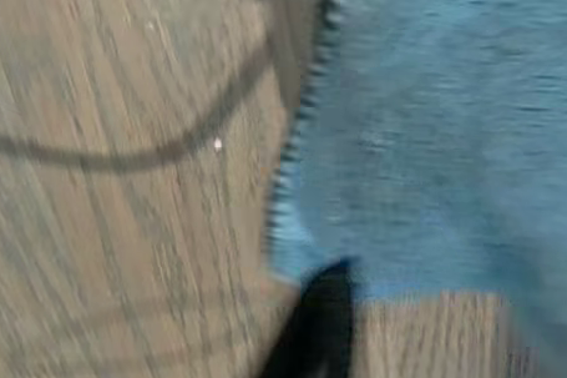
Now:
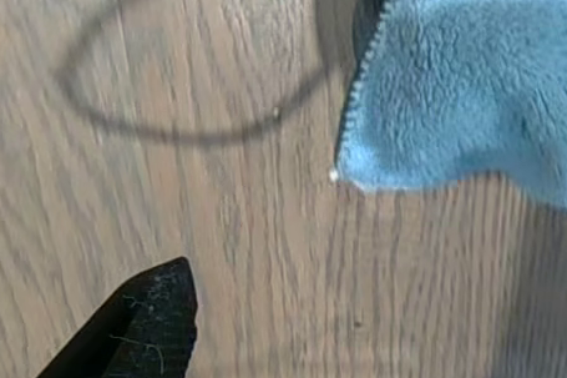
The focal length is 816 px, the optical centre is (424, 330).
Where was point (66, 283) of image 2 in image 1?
out of view
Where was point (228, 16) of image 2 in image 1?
[138, 20]
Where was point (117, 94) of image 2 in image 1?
[4, 130]
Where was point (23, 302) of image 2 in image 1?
out of view
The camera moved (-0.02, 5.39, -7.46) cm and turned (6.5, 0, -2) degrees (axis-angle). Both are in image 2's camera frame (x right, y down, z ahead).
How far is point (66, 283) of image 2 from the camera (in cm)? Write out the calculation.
Match in image 1: out of view, so can't triangulate
Depth ≈ 35.0 cm
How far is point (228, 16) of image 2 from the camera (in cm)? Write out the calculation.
Match in image 1: (138, 20)
Lens distortion: small
With the camera's turn undone = (138, 20) rotated by (-6.5, 0, 2) degrees = (157, 113)
Parallax in y = 113 − 16 = 97 px
Pixels from centre = 113 − 330 = -217 px
Depth = (focal length × move down − pixels from centre × move ahead) ÷ parallax = (816 × 5.39 − (-217) × (-7.46)) ÷ 97 = (4398.24 − 1618.82) ÷ 97 = 2779.42 ÷ 97 = 28.7 cm
